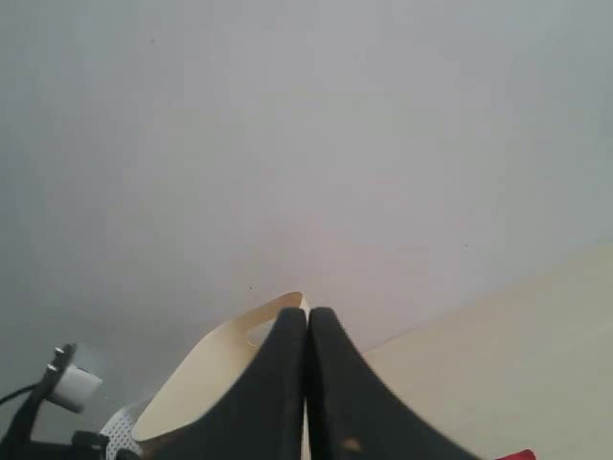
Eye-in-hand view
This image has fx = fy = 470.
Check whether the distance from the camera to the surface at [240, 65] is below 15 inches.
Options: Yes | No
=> No
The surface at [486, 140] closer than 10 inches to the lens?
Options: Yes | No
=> No
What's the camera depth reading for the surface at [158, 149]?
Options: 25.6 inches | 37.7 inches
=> 25.6 inches
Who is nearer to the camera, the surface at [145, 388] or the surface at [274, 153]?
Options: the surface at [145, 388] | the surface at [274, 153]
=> the surface at [274, 153]
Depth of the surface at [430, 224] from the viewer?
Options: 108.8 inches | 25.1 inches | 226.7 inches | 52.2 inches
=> 25.1 inches
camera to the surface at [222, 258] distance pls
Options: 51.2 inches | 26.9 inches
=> 26.9 inches
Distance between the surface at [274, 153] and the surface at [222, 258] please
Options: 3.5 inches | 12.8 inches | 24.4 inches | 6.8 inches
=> 6.8 inches
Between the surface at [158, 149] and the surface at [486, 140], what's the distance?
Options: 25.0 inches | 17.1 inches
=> 17.1 inches
